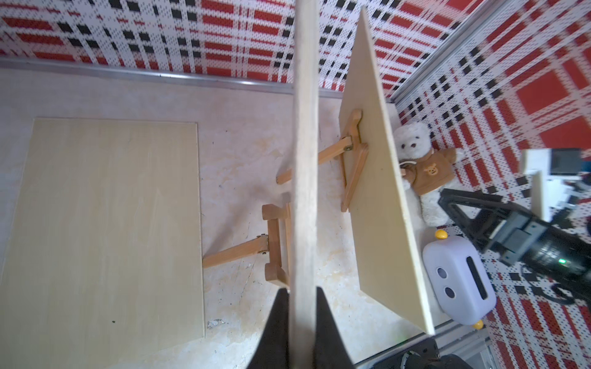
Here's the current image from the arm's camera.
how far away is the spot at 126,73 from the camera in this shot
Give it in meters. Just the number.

0.523

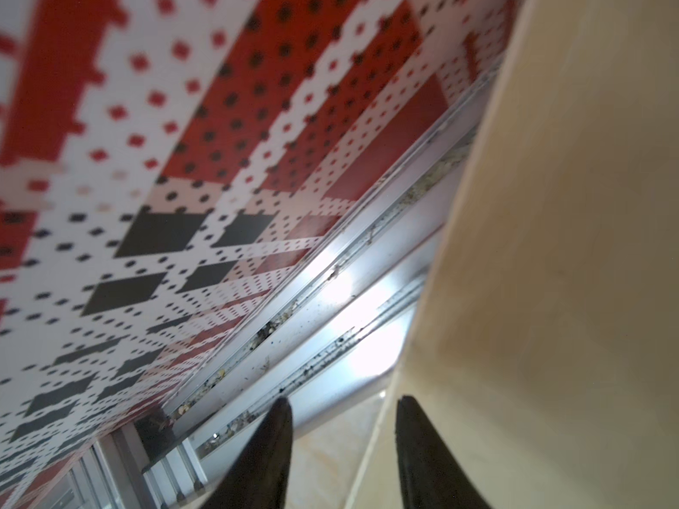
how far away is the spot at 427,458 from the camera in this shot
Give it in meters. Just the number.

0.069

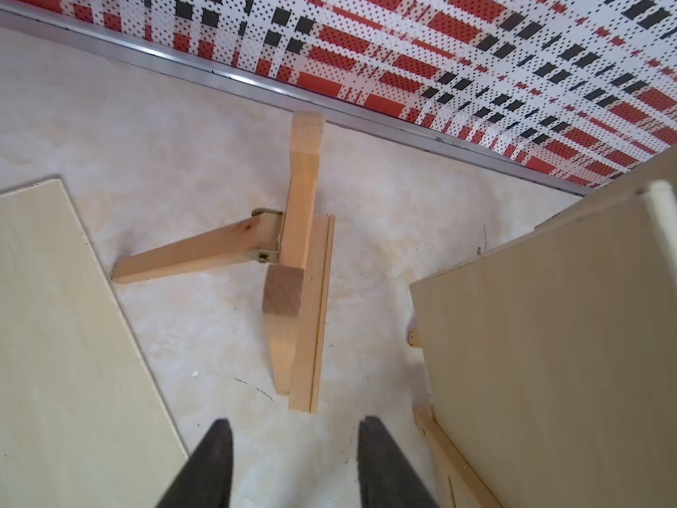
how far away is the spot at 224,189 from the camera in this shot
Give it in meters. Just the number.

0.375

